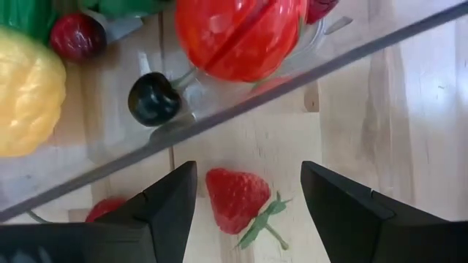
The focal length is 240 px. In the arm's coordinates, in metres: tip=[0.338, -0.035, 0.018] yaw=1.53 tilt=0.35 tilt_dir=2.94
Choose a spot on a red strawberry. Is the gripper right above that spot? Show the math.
Red strawberry: pixel (237, 199)
Spot straight below the gripper: (248, 162)
Offset right in the image ≈ -0.007 m
Offset up in the image ≈ -0.014 m
Image right, in the arm's axes = (cos(yaw), sin(yaw)) = (cos(1.53), sin(1.53)) = (0.041, 0.999)
Image up, in the arm's axes = (-sin(yaw), cos(yaw)) = (-0.999, 0.041)
Move = offset right × image right + offset up × image up = -0.007 × (0.041, 0.999) + (-0.014) × (-0.999, 0.041) = (0.014, -0.008) m
Goal = tip + move = (0.338, -0.035) + (0.014, -0.008) = (0.352, -0.043) m
Length of the move = √(0.014² + (-0.008)²) = 0.016 m
Lined up (within 0.02 m)? 0.016 < 0.02, so yes
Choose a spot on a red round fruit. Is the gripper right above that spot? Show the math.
Red round fruit: pixel (238, 36)
Spot straight below the gripper: (248, 162)
Offset right in the image ≈ -0.010 m
Offset up in the image ≈ 0.052 m
Image right, in the arm's axes = (cos(yaw), sin(yaw)) = (cos(1.53), sin(1.53)) = (0.041, 0.999)
Image up, in the arm's axes = (-sin(yaw), cos(yaw)) = (-0.999, 0.041)
Move = offset right × image right + offset up × image up = -0.010 × (0.041, 0.999) + 0.052 × (-0.999, 0.041) = (-0.052, -0.008) m
Goal = tip + move = (0.338, -0.035) + (-0.052, -0.008) = (0.286, -0.043) m
Length of the move = √((-0.052)² + (-0.008)²) = 0.053 m
Lined up (within 0.02 m)? 0.053 ≥ 0.02, so no
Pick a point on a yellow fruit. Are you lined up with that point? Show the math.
Yellow fruit: pixel (26, 92)
Spot straight below the gripper: (248, 162)
Offset right in the image ≈ -0.090 m
Offset up in the image ≈ 0.033 m
Image right, in the arm's axes = (cos(yaw), sin(yaw)) = (cos(1.53), sin(1.53)) = (0.041, 0.999)
Image up, in the arm's axes = (-sin(yaw), cos(yaw)) = (-0.999, 0.041)
Move = offset right × image right + offset up × image up = -0.090 × (0.041, 0.999) + 0.033 × (-0.999, 0.041) = (-0.037, -0.089) m
Goal = tip + move = (0.338, -0.035) + (-0.037, -0.089) = (0.301, -0.124) m
Length of the move = √((-0.037)² + (-0.089)²) = 0.096 m
Lined up (within 0.02 m)? 0.096 ≥ 0.02, so no
